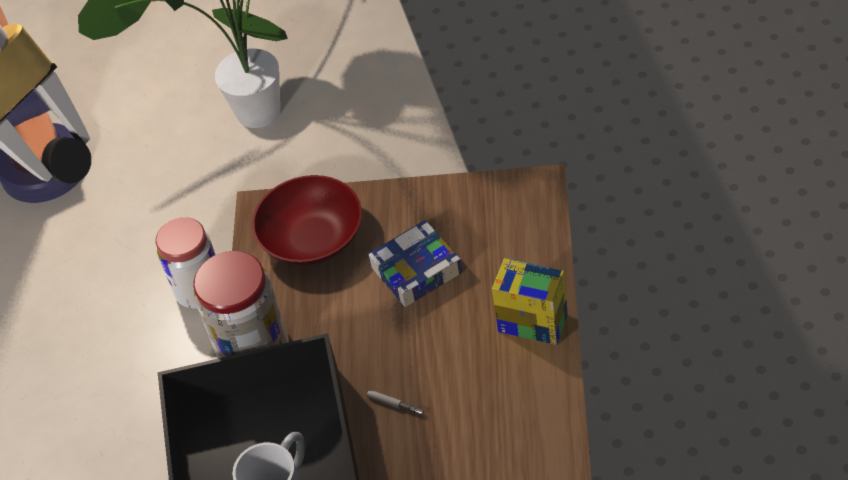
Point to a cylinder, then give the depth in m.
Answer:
(67, 159), 1.646 m

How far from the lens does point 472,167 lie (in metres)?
3.24

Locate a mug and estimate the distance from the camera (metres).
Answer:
(271,460), 1.744 metres

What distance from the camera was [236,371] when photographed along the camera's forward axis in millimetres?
1835

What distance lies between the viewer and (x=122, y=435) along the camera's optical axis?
185.8 cm

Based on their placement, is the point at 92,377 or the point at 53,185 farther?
the point at 53,185

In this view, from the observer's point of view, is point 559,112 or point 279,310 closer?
point 279,310

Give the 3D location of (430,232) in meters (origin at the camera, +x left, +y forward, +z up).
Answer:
(-0.008, 1.954, 0.009)

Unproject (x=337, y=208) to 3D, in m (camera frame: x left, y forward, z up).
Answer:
(0.110, 2.018, 0.040)

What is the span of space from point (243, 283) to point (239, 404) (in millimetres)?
159

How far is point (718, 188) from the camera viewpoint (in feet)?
10.26

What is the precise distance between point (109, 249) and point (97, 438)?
0.28 metres

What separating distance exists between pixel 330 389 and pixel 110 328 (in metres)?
0.30

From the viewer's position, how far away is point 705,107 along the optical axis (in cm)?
326.3

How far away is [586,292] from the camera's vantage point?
3.01 meters

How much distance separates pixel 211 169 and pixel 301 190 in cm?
14.9

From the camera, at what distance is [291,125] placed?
2.13 metres

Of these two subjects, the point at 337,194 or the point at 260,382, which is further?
the point at 337,194

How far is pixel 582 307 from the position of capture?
298.9 centimetres
